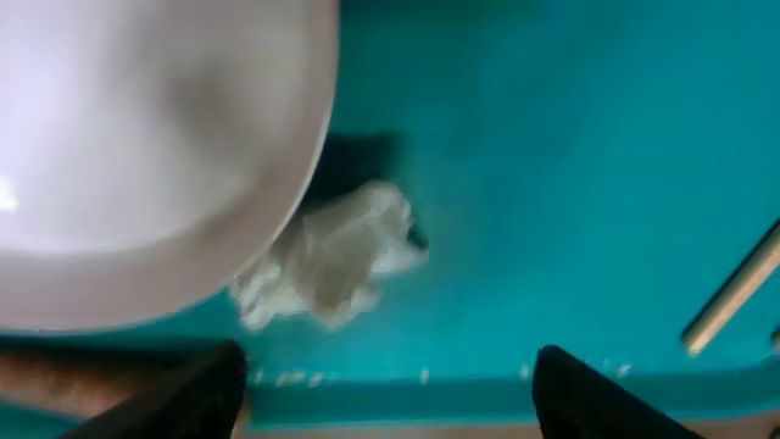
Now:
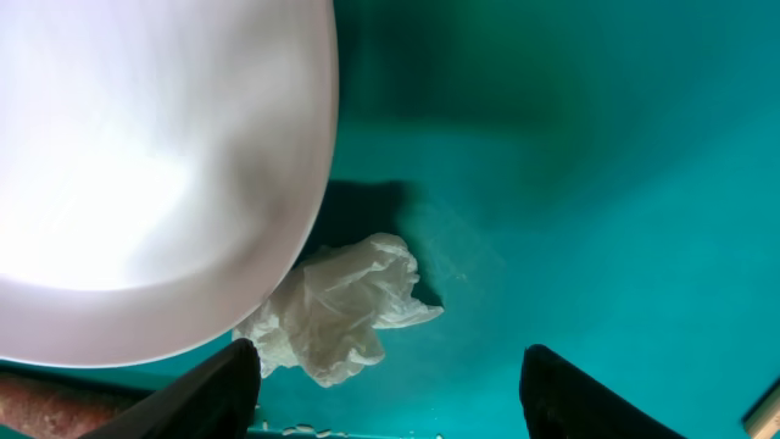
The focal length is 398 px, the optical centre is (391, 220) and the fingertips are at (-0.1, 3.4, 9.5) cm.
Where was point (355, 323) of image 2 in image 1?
[355, 266]
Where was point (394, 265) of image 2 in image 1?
[390, 210]
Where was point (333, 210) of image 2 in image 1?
[326, 161]
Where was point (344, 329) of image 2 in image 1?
[346, 272]
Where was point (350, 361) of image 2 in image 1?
[353, 301]
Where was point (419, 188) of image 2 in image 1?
[409, 140]
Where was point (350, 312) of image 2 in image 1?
[350, 256]
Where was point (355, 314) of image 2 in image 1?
[355, 257]
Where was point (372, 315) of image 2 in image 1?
[370, 258]
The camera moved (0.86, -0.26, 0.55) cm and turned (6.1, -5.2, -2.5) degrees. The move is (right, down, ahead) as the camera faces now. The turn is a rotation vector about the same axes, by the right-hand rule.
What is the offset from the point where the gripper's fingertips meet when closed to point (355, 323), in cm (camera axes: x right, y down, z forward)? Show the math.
Match in image 1: (355, 266)
Lens distortion: small
With the camera's turn undone = (355, 266) rotated by (-6.1, 5.2, 2.5) degrees = (388, 308)
Disparity in x = 388 - 355 = 33 px
Pixels from centre = 388 - 391 = -3 px
Depth = (focal length * move right - pixels from centre * move ahead) / disparity = (398 * 0.86 - (-3) * 0.55) / 33 = (342.28 - (-1.65)) / 33 = 343.93 / 33 = 10.4 cm
Right of the camera = (x - centre x) * depth / focal length = (355 - 391) * 10.4 / 398 = -0.9 cm
Down from the camera = (y - centre y) * depth / focal length = (323 - 220) * 10.4 / 398 = 2.7 cm
From the fingertips = (right, down, depth) - fingertips = (-0.9, 2.7, 10.4) - (-0.1, 3.4, 9.5) = (-0.8, -0.7, 0.9) cm
Between the fingers? maybe
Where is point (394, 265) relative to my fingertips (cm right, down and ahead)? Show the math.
Match in image 1: (390, 210)
Lens distortion: small
With the camera's turn undone = (390, 210) rotated by (-6.1, 5.2, 2.5) degrees = (426, 253)
Disparity in x = 426 - 394 = 32 px
Pixels from centre = 426 - 391 = 35 px
Depth = (focal length * move right - pixels from centre * move ahead) / disparity = (398 * 0.86 - 35 * 0.55) / 32 = (342.28 - 19.25) / 32 = 323.03 / 32 = 10.1 cm
Right of the camera = (x - centre x) * depth / focal length = (394 - 391) * 10.1 / 398 = 0.1 cm
Down from the camera = (y - centre y) * depth / focal length = (265 - 220) * 10.1 / 398 = 1.1 cm
From the fingertips = (right, down, depth) - fingertips = (0.1, 1.1, 10.1) - (-0.1, 3.4, 9.5) = (0.2, -2.3, 0.6) cm
Between the fingers? maybe
